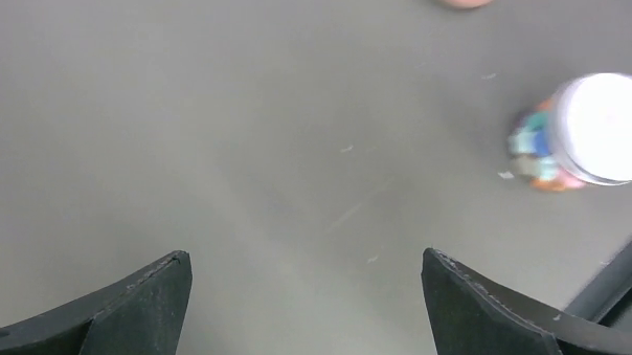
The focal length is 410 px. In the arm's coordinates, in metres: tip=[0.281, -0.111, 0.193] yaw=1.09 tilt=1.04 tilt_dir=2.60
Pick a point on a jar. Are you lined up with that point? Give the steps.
Jar: pixel (570, 143)
Going straight down, the gripper lands at: (284, 268)
Gap right in the picture ≈ 0.203 m
Gap up in the picture ≈ 0.088 m
Picture right, in the arm's axes = (cos(yaw), sin(yaw)) = (cos(1.09), sin(1.09)) = (0.462, 0.887)
Picture up, in the arm's axes = (-sin(yaw), cos(yaw)) = (-0.887, 0.462)
Move = gap right * picture right + gap up * picture up = 0.203 * (0.462, 0.887) + 0.088 * (-0.887, 0.462) = (0.016, 0.221) m
Goal = tip + move = (0.281, -0.111) + (0.016, 0.221) = (0.297, 0.110) m
Length of the move = sqrt(0.016^2 + 0.221^2) = 0.222 m
Lined up (within 0.02 m)? 0.222 >= 0.02, so no
